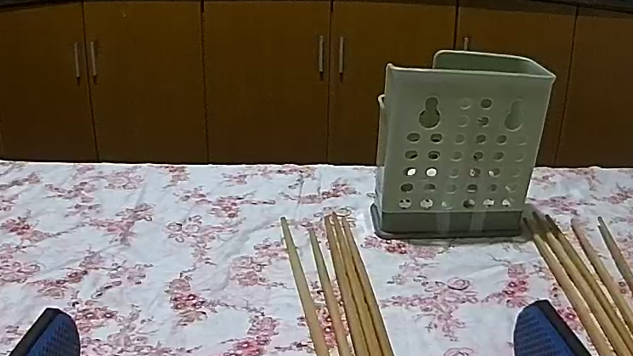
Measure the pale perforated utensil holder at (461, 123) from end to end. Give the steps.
Actual span ~ 15.7 cm
Opposite edges: (455, 235), (470, 52)
Apparent span = sqrt((470 - 455)**2 + (235 - 52)**2) = 184 px
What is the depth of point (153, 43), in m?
1.528
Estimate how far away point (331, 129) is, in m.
1.637
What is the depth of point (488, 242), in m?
0.422
